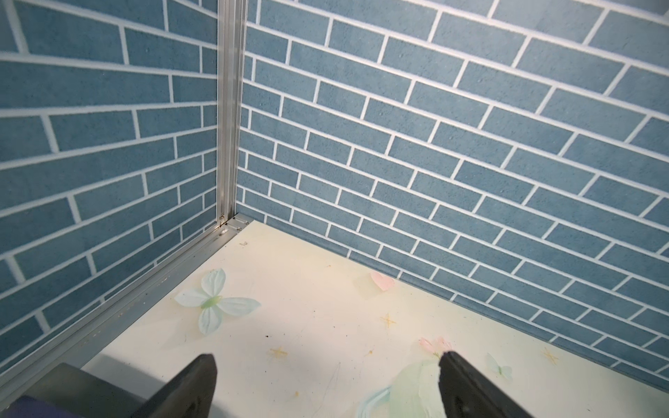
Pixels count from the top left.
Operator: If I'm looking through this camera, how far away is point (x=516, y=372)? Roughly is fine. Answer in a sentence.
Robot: I'd say 0.39 m.
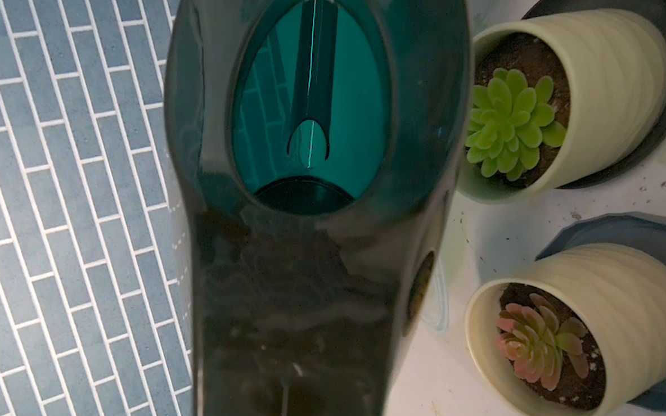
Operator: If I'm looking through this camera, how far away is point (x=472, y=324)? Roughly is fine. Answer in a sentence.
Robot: I'd say 0.33 m.
